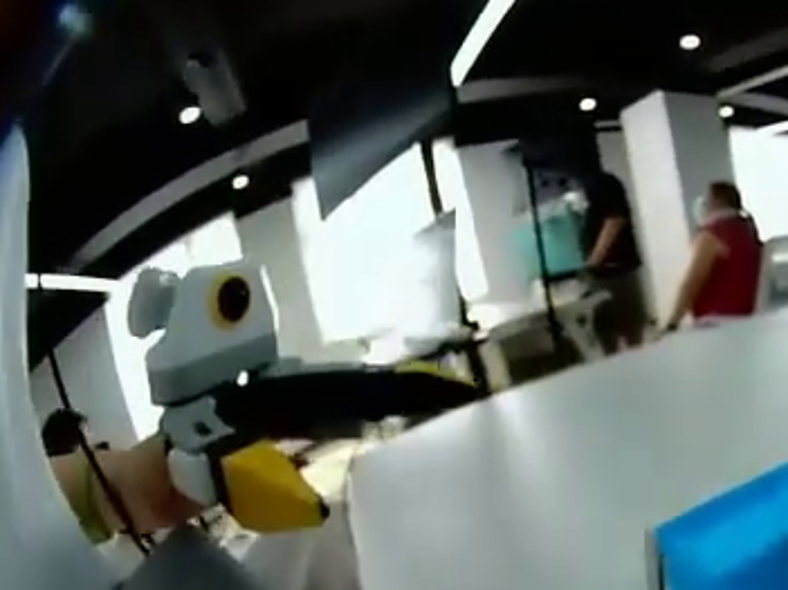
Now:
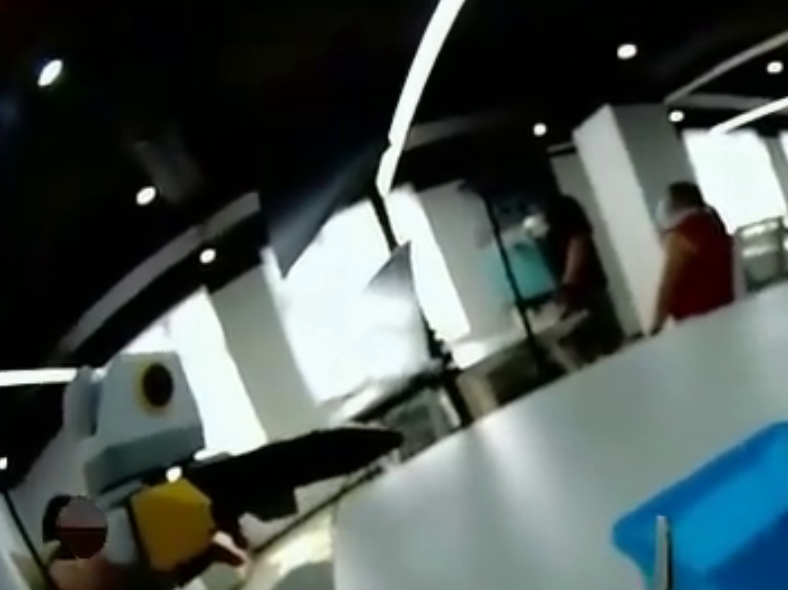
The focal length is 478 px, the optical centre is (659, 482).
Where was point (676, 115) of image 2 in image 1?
[726, 110]
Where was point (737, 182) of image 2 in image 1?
[776, 188]
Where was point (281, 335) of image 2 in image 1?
[300, 270]
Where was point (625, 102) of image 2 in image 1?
[677, 90]
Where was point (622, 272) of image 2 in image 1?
[650, 258]
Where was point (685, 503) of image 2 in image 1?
[704, 522]
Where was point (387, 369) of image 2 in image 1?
[416, 326]
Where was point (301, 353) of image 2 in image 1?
[319, 290]
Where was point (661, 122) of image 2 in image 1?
[710, 115]
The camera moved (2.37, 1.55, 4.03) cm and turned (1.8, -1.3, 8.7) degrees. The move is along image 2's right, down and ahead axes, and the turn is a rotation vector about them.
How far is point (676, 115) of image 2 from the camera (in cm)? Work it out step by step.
In image 1: (726, 110)
Lens distortion: too large to triangulate
Estimated depth ≈ 387.6 cm
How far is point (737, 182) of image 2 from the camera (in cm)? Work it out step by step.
In image 1: (776, 188)
Lens distortion: too large to triangulate
Estimated depth ≈ 452.0 cm
